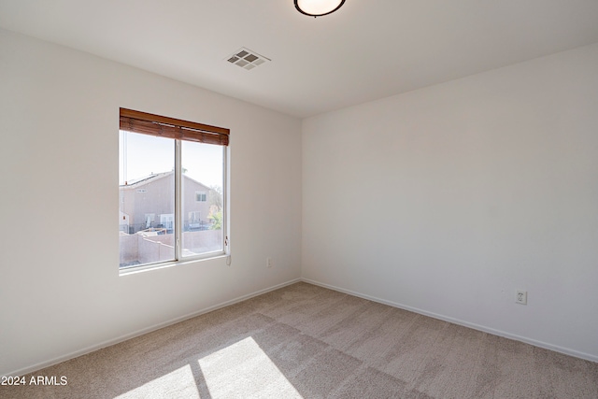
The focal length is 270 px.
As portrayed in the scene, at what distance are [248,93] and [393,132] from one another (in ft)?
6.18

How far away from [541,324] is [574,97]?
2040 mm

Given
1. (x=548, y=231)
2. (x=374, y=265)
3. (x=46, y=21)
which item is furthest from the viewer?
(x=374, y=265)

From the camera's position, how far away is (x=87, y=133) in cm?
240

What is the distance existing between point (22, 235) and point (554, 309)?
14.7 ft

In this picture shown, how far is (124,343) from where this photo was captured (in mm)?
2535

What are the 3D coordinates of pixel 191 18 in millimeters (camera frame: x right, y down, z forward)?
(-774, -1300, 1955)

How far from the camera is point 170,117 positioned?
291 cm

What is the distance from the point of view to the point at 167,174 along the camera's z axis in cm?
305

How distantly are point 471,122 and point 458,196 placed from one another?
79cm

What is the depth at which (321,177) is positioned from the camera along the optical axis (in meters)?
4.23

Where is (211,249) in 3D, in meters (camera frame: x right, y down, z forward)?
(-1.10, 0.63, 3.42)

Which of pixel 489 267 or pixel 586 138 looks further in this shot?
pixel 489 267

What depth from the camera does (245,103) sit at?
11.9 feet

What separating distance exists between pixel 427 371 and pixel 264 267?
2.35 m

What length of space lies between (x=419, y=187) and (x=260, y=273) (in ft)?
7.82

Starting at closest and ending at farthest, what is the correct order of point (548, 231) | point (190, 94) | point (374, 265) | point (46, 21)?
point (46, 21) < point (548, 231) < point (190, 94) < point (374, 265)

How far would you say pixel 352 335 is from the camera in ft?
8.80

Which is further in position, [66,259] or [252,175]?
[252,175]

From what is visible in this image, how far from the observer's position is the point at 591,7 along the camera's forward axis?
1856mm

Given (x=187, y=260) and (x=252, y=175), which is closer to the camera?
(x=187, y=260)

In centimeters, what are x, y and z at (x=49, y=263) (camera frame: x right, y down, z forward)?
(-203, 52, 222)

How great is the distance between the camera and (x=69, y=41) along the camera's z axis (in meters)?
2.23
